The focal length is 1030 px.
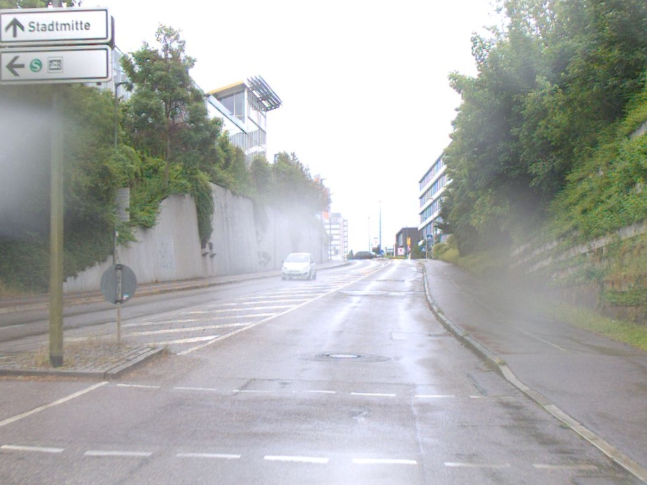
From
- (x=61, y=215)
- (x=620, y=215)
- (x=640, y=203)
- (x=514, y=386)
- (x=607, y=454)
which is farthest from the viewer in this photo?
(x=61, y=215)

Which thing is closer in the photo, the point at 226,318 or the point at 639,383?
the point at 639,383

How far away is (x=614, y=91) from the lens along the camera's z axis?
100 ft

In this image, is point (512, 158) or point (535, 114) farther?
point (512, 158)

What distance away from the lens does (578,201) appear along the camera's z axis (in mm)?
33951

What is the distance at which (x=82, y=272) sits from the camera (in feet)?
131

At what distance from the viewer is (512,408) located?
35.9ft

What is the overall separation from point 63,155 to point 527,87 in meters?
18.1

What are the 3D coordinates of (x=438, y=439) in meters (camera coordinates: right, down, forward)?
(0.98, 1.61, 8.88)

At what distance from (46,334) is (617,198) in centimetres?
1419

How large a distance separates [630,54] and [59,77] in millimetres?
20389

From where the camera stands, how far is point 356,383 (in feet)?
41.7

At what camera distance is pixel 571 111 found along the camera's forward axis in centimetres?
3230

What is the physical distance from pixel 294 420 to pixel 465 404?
2.22 meters

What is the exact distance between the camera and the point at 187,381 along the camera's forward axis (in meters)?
12.8

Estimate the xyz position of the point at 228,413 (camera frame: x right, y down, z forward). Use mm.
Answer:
(-946, 1625, 10282)

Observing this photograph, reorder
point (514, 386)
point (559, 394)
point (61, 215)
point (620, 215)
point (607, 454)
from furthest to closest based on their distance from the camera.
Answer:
1. point (61, 215)
2. point (620, 215)
3. point (514, 386)
4. point (559, 394)
5. point (607, 454)

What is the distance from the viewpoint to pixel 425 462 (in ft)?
26.3

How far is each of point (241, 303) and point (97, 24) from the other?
19970mm

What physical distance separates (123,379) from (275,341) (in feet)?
19.2

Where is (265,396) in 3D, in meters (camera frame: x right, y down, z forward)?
(-0.64, 1.62, 11.41)

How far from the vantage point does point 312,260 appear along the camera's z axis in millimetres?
59307

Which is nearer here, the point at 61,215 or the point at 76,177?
the point at 76,177
